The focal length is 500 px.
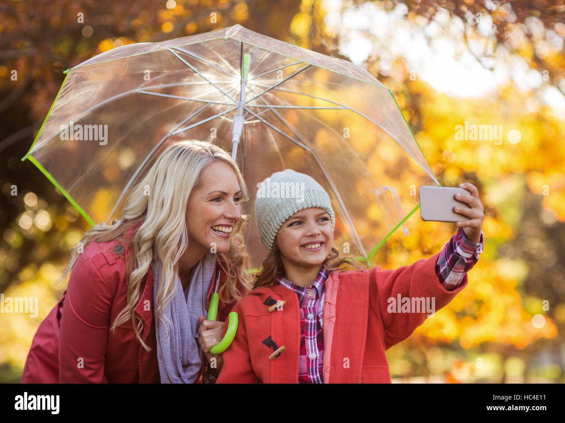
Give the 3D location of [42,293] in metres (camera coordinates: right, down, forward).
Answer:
(-4.27, 1.45, 8.85)

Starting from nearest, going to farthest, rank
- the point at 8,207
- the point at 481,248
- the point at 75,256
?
the point at 481,248
the point at 75,256
the point at 8,207

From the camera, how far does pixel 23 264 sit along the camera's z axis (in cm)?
624

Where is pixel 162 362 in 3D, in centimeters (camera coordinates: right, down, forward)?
(-57, 71, 235)

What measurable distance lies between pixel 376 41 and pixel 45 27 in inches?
133

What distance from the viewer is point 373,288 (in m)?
2.39

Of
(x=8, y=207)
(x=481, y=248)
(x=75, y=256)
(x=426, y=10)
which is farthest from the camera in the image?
(x=8, y=207)

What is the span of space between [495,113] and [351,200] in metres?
4.21

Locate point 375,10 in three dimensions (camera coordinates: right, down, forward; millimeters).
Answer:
(903, -1955, 4847)

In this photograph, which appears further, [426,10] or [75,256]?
[426,10]

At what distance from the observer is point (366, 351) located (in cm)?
228

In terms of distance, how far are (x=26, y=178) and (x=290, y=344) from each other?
473 centimetres

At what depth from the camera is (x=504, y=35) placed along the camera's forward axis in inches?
177

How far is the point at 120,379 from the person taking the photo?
2.48 meters

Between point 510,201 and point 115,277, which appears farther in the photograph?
point 510,201

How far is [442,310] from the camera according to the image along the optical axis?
17.0 feet

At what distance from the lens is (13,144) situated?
576cm

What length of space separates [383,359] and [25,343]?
8.29m

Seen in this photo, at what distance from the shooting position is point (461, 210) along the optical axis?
2.00 metres

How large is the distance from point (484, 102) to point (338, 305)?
4401mm

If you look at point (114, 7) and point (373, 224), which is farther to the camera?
point (114, 7)

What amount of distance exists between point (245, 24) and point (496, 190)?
9733mm

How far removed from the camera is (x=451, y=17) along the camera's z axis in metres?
4.59
